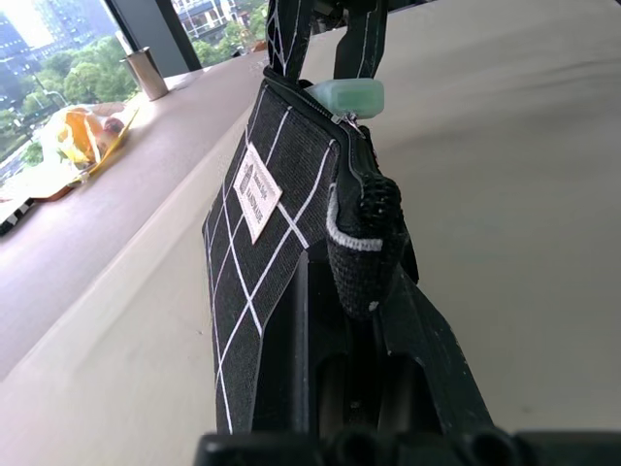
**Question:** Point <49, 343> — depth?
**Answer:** Estimated at 21.0 cm.

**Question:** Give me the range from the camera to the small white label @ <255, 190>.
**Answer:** It's roughly 16.5 cm from the lens.

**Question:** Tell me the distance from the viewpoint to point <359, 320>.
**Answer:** Maybe 6.6 cm.

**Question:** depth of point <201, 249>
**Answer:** 23.2 cm.

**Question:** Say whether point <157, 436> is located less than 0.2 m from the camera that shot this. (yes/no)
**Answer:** Yes.

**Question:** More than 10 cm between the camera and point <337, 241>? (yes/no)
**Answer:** No.

